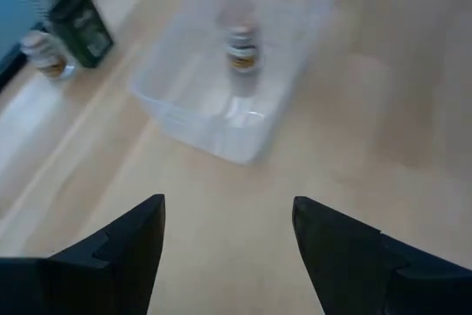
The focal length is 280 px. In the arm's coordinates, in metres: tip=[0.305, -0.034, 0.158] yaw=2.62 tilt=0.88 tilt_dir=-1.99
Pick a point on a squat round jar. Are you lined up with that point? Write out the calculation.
Squat round jar: at (239, 47)
Where the gripper would land, going straight down: (233, 275)
Error right in the image ≈ 0.025 m
Error up in the image ≈ 0.226 m
Image right, in the arm's axes = (cos(yaw), sin(yaw)) = (cos(2.62), sin(2.62)) = (-0.867, 0.498)
Image up, in the arm's axes = (-sin(yaw), cos(yaw)) = (-0.498, -0.867)
Move = error right × image right + error up × image up = 0.025 × (-0.867, 0.498) + 0.226 × (-0.498, -0.867) = (-0.134, -0.183) m
Goal = tip + move = (0.305, -0.034) + (-0.134, -0.183) = (0.171, -0.217) m
Distance to move = √((-0.134)² + (-0.183)²) = 0.227 m
Lined up (within 0.02 m)? 0.227 ≥ 0.02, so no
